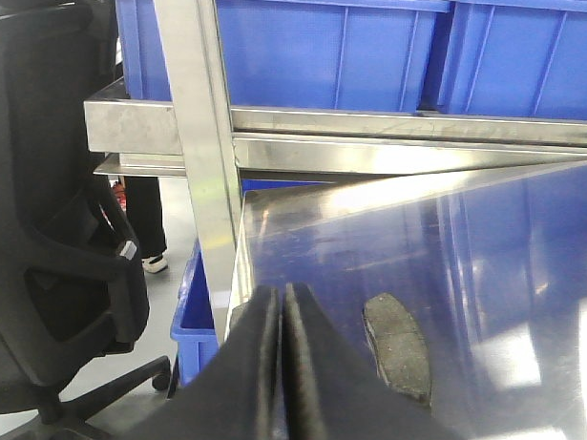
I want to know how far the spot at pixel (567, 249) is from the camera. In cm, please. 44.3 centimetres.
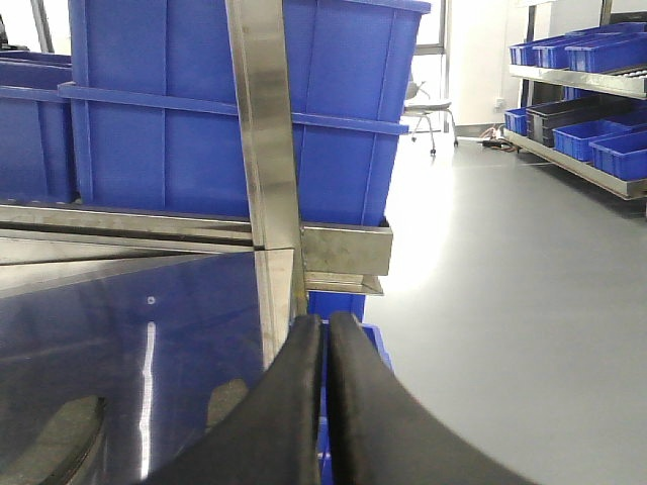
I want to know how far the spot at pixel (431, 344) is from the camera. In cm, please. 180.9 centimetres.
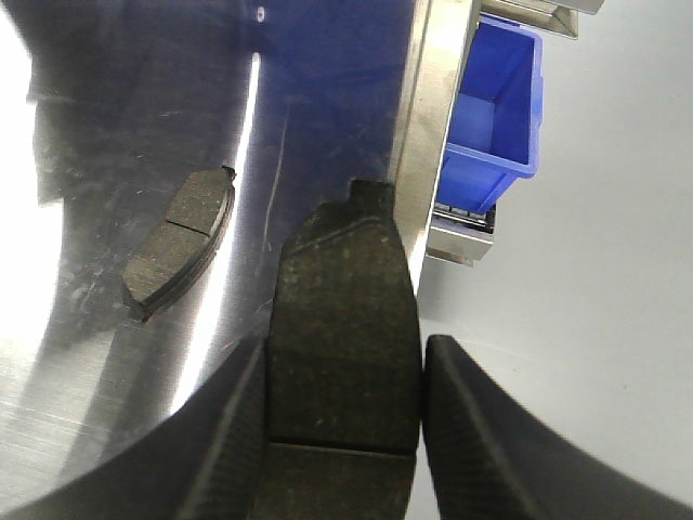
I want to know how far the spot at pixel (396, 419) is from the camera. In cm, please. 11.5 centimetres.
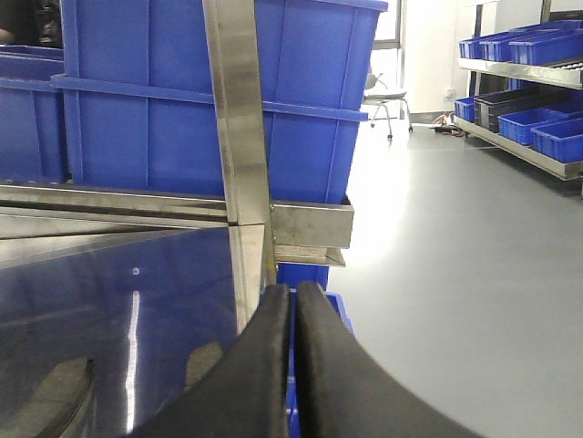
I want to know how far the spot at pixel (416, 372) is from the camera. In cm, please. 148.7 centimetres.
